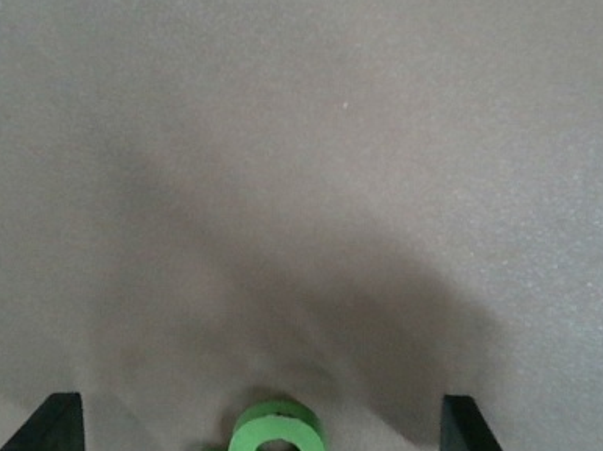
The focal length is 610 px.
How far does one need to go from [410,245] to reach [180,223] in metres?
0.055

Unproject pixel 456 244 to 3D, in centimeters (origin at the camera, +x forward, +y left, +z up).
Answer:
(14.2, -3.6, -0.4)

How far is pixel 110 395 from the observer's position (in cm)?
15.5

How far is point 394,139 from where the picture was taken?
0.451ft

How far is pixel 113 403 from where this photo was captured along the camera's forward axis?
6.12 inches

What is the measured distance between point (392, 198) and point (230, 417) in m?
0.069

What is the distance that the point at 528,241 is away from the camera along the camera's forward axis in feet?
0.461

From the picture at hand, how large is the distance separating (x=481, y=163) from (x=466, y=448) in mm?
62

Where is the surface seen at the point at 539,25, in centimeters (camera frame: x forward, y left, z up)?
(13.0, -5.2, 4.4)

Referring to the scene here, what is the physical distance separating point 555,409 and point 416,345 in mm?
38

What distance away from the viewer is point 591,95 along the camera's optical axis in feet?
0.436

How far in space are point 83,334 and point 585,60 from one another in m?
0.135

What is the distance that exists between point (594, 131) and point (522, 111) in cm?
1.7

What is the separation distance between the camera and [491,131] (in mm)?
136

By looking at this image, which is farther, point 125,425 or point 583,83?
point 125,425

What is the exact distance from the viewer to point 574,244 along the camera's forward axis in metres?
0.140

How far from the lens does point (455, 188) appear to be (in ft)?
0.456

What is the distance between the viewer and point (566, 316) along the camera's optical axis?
0.144m

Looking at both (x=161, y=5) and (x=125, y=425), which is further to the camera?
(x=125, y=425)

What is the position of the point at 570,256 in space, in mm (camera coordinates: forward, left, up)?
(141, -63, -7)
